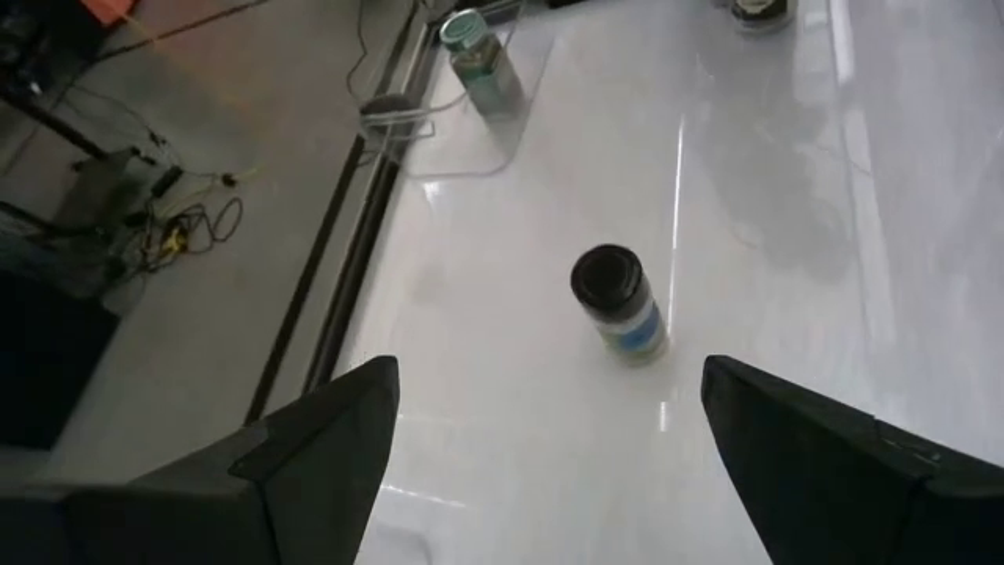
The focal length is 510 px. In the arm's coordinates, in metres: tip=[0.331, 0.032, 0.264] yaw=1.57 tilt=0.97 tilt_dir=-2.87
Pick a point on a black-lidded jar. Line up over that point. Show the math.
Black-lidded jar: at (612, 289)
Spot straight below the gripper: (684, 530)
Gap right in the image ≈ -0.008 m
Gap up in the image ≈ 0.118 m
Image right, in the arm's axes = (cos(yaw), sin(yaw)) = (cos(1.57), sin(1.57)) = (0.001, 1.000)
Image up, in the arm's axes = (-sin(yaw), cos(yaw)) = (-1.000, 0.001)
Move = gap right × image right + gap up × image up = -0.008 × (0.001, 1.000) + 0.118 × (-1.000, 0.001) = (-0.118, -0.008) m
Goal = tip + move = (0.331, 0.032) + (-0.118, -0.008) = (0.213, 0.024) m
Length of the move = √((-0.118)² + (-0.008)²) = 0.118 m
Already lined up (within 0.02 m)? 0.118 ≥ 0.02, so no
